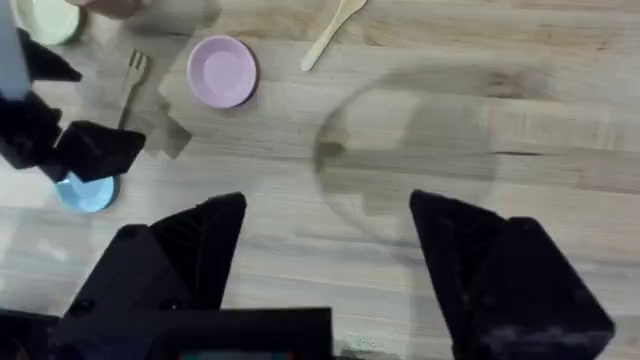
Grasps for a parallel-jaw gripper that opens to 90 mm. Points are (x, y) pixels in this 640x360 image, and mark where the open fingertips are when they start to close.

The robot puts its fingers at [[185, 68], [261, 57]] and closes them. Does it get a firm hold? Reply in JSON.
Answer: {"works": true}

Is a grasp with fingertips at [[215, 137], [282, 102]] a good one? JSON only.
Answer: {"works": false, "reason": "misses"}

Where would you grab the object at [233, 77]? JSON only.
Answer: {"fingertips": [[217, 111], [233, 32]]}

